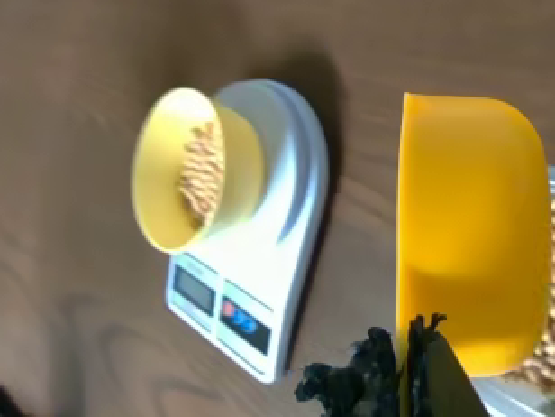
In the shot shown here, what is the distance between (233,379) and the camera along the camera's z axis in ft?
1.69

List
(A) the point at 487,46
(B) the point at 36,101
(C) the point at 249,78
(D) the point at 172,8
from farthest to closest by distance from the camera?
(B) the point at 36,101, (D) the point at 172,8, (C) the point at 249,78, (A) the point at 487,46

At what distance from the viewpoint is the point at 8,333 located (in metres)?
0.87

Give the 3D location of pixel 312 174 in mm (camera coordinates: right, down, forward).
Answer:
(27, -25, 424)

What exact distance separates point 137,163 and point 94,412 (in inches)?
13.08

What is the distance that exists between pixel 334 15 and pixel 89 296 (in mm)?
439

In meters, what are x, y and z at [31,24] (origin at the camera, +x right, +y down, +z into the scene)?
(-0.346, -0.266, 0.896)

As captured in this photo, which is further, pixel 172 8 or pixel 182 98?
pixel 172 8

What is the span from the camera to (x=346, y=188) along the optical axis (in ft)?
1.41

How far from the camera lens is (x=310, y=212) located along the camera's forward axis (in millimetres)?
428

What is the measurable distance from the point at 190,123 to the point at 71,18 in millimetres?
417

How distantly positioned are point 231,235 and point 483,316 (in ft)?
1.16

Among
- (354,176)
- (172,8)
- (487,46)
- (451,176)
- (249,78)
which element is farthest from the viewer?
(172,8)

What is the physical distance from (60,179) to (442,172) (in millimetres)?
739

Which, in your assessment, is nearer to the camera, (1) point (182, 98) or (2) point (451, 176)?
(2) point (451, 176)

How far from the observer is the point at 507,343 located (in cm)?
10.8

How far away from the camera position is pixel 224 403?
1.713 feet

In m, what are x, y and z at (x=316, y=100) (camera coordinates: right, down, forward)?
(0.031, -0.085, 0.459)

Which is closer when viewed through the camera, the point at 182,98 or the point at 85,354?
the point at 182,98

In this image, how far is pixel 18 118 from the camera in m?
0.90

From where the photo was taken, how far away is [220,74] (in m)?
0.55

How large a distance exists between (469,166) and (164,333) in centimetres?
51.7

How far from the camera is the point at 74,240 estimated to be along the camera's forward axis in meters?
0.74
